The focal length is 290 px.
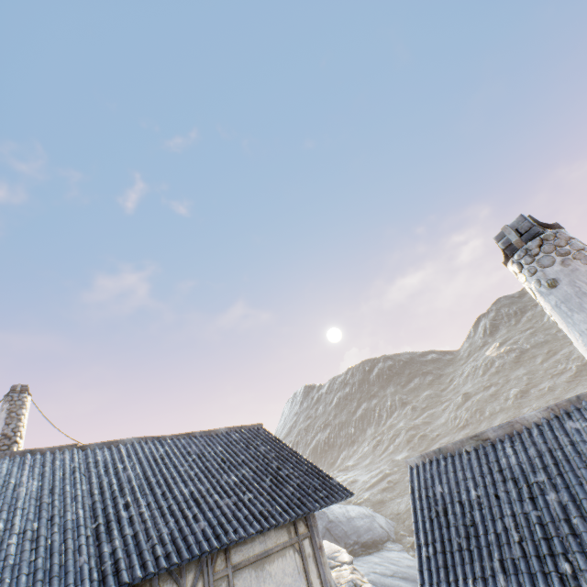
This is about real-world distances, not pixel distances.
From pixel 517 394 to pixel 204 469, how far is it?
2328 inches

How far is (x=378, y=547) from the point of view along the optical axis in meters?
28.5

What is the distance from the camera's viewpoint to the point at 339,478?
60219 mm

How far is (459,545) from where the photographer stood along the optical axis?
5.32 m

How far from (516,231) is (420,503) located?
599 centimetres

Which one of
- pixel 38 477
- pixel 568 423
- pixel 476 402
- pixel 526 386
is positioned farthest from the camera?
pixel 476 402

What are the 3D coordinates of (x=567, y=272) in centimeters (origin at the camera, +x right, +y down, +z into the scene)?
(309, -23, 332)

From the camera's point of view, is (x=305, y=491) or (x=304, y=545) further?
(x=305, y=491)

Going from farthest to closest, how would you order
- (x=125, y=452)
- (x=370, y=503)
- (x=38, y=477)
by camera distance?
(x=370, y=503) → (x=125, y=452) → (x=38, y=477)

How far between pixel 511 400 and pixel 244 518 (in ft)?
192

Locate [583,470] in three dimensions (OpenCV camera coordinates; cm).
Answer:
(453, 277, 458)

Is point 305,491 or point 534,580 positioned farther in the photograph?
point 305,491

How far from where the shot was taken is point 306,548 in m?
6.89

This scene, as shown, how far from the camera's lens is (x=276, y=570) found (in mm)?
6266

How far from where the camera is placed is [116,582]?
4465 mm

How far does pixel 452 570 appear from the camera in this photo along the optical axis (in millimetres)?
5125

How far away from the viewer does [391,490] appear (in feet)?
137

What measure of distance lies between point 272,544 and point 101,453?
5.03m

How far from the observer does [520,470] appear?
17.4 feet

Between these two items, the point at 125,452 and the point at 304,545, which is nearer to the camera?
the point at 304,545

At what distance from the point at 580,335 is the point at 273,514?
656 centimetres

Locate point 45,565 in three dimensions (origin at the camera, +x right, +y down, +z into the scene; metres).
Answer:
(-3.81, 4.18, 4.51)

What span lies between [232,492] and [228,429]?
11.5ft
